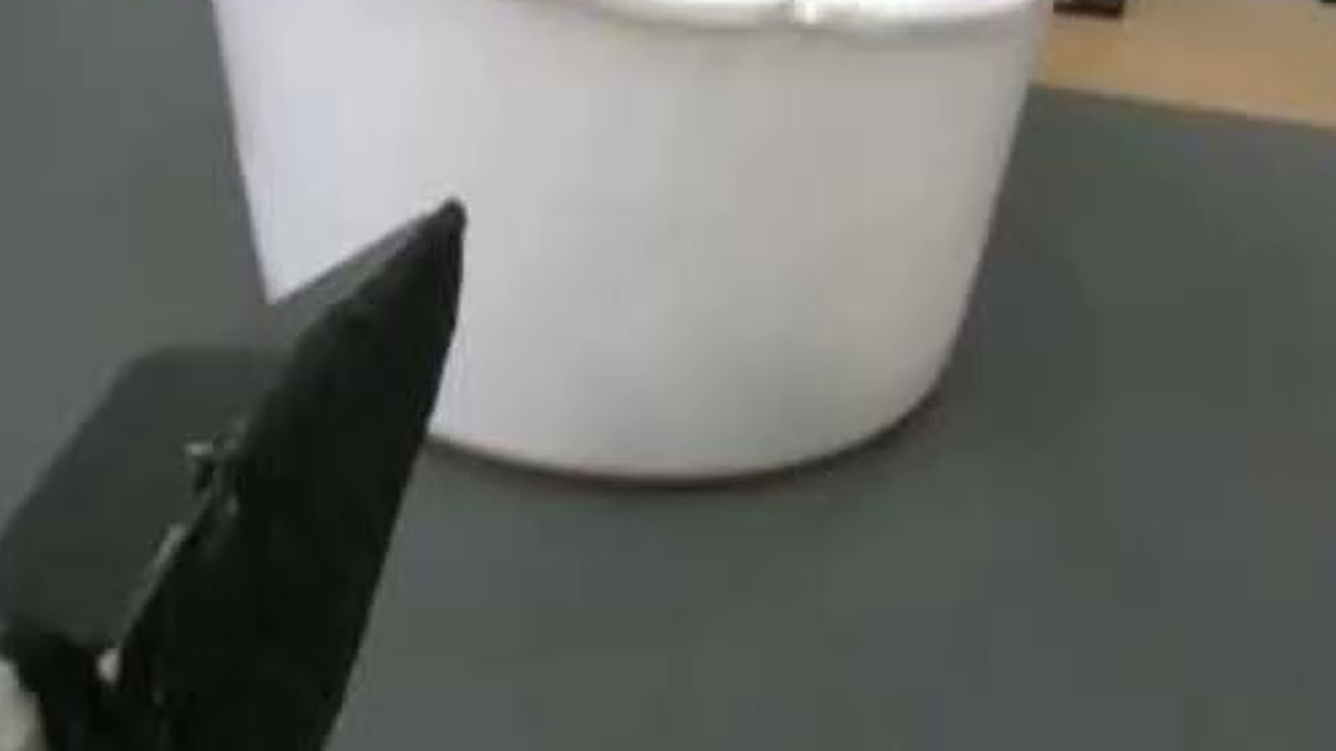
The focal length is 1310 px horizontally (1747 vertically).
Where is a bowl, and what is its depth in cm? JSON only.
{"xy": [615, 122], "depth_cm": 26.2}
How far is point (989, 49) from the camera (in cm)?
30.1
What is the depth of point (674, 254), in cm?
27.9
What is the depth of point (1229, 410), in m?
0.380
